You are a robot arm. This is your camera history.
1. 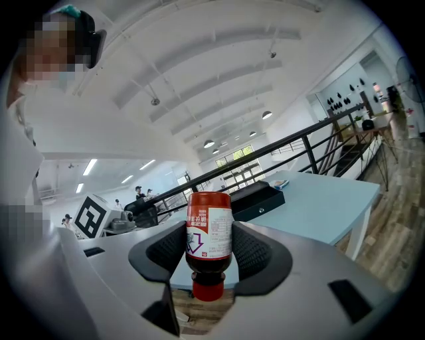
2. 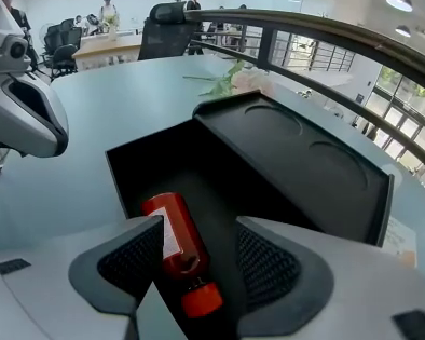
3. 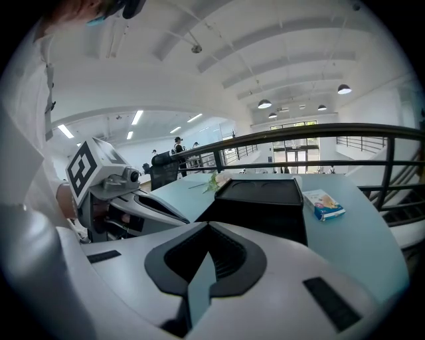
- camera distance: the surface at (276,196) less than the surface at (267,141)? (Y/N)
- Y.
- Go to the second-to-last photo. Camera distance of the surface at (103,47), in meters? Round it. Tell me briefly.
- About 0.9 m from the camera.
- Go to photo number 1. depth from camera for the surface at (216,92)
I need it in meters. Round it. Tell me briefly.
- 3.1 m or so.
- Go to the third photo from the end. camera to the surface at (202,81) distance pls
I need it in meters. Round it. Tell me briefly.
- About 2.4 m from the camera.
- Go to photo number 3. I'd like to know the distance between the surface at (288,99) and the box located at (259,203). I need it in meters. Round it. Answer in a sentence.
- My estimate is 5.6 m.
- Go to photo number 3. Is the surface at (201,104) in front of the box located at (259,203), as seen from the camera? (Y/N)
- N.
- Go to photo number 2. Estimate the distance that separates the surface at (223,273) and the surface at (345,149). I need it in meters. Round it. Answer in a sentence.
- The distance is about 0.2 m.
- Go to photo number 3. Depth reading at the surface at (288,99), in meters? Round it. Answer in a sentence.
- It's 3.2 m away.
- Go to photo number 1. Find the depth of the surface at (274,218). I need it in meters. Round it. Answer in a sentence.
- That's 0.3 m.
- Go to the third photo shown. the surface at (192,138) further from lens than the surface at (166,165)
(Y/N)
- Y.
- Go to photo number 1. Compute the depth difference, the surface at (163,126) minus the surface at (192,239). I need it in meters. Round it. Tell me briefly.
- 3.5 m more distance.
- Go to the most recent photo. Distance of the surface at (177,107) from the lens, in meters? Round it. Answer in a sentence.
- It's 2.4 m away.
